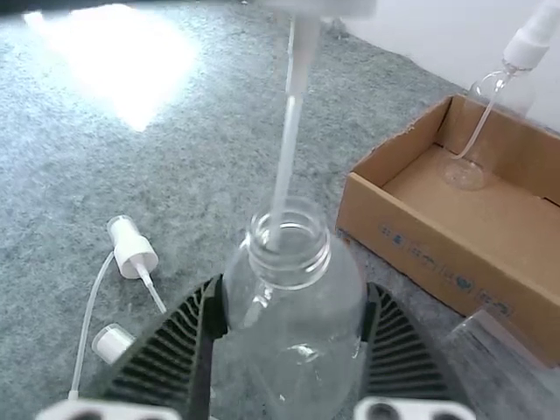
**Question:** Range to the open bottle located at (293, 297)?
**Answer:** roughly 10.4 cm

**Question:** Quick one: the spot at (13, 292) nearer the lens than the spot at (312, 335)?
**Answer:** no

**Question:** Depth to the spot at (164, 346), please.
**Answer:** roughly 9.4 cm

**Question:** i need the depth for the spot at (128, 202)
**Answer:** roughly 27.8 cm

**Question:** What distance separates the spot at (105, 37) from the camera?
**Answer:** roughly 41.7 cm

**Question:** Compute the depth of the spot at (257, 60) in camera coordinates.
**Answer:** roughly 41.0 cm

